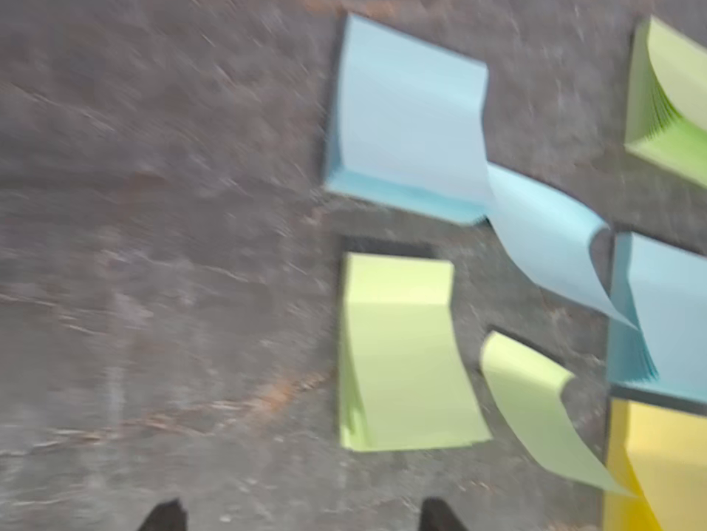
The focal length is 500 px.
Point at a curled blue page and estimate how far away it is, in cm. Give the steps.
Location: (674, 356)
Endpoints: (682, 398), (691, 252)
Size in pixels = √((691 − 682)² + (398 − 252)²) = 146 px
Real size ≈ 7.9 cm
Distance = focal length × real size ÷ size in pixels = 500 × 7.9 ÷ 146 = 27.1 cm
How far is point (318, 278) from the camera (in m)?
0.218
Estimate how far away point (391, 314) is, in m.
0.216
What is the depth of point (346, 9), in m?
0.239
